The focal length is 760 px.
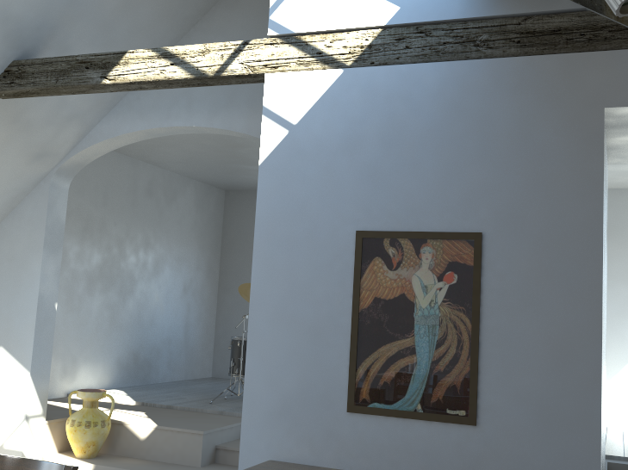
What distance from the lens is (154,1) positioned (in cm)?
609

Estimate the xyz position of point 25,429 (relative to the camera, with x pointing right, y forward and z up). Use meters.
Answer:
(-2.54, 6.79, -1.72)

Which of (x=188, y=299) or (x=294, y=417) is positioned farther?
(x=188, y=299)

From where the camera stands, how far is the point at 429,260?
4327 millimetres

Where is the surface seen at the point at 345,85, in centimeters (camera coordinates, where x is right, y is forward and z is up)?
(19, 465, 91)

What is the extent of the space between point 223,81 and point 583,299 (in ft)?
8.79

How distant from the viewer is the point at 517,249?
416 centimetres

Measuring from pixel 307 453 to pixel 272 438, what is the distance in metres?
0.24

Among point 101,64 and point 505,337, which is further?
point 101,64

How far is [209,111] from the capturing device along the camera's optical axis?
6.47 meters

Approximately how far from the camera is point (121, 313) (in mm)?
9742

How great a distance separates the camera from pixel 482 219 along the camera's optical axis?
424 cm

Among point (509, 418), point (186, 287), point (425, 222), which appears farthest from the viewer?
point (186, 287)

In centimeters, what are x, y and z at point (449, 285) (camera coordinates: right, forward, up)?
(76, 427, -28)

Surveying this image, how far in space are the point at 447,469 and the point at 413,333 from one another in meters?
0.75

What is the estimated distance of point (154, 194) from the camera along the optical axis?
409 inches

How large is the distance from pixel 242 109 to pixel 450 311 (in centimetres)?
290

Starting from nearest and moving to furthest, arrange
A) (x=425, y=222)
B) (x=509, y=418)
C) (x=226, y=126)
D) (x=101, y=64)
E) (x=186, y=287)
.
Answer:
(x=509, y=418) < (x=425, y=222) < (x=101, y=64) < (x=226, y=126) < (x=186, y=287)

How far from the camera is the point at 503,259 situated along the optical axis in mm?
4180

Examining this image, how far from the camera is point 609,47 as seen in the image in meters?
4.11

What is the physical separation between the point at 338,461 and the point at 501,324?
4.00 ft

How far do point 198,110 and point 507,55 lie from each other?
3031 mm

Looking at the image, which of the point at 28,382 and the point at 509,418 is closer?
the point at 509,418
